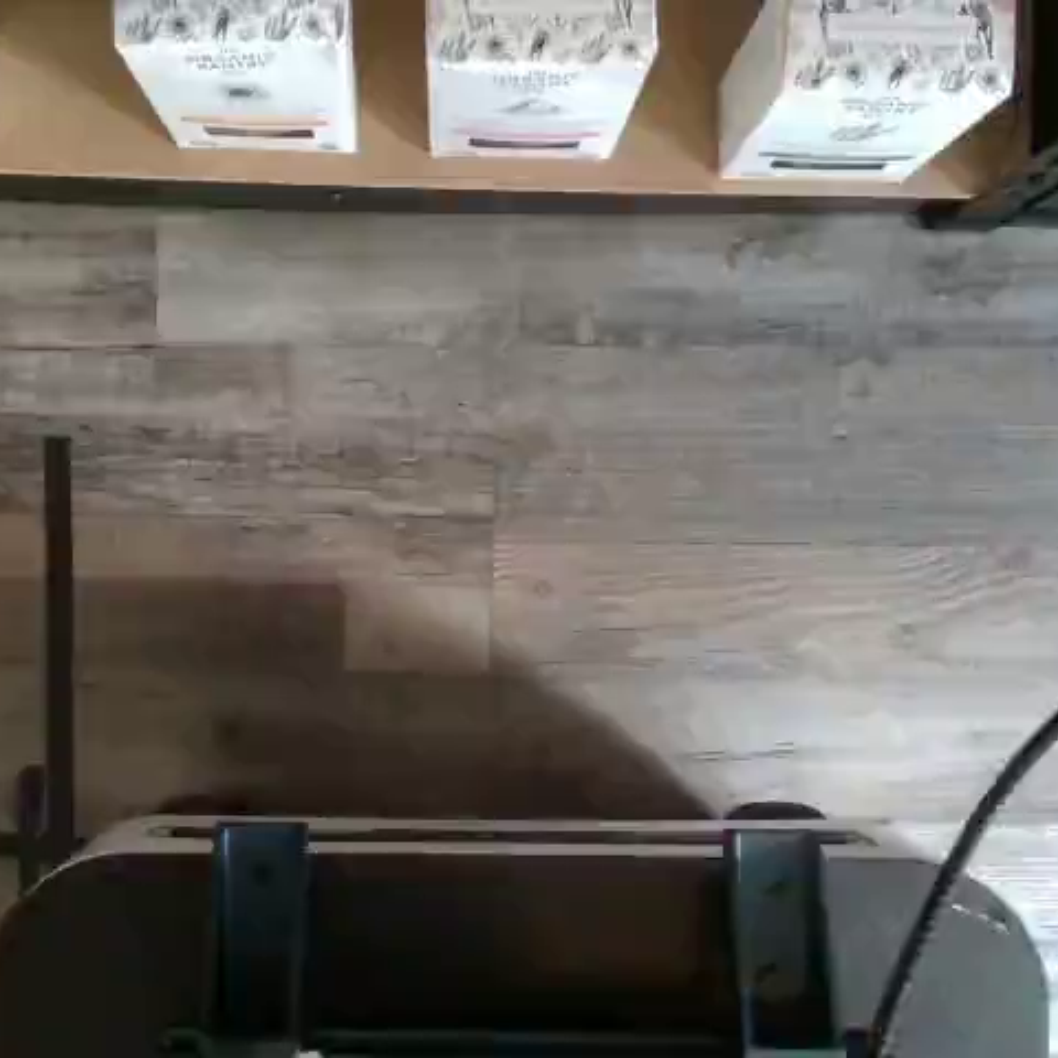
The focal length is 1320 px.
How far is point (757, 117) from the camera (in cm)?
76.9
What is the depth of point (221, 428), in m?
0.97
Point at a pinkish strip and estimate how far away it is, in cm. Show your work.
Location: (538, 76)
Edge pixels: (428, 80), (644, 80)
Apparent size = 644 - 428 = 216 px
Real size ≈ 11.8 cm
Distance from the camera = focal length * real size / apparent size = 1320 * 11.8 / 216 = 72.1 cm
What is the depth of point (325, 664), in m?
0.96
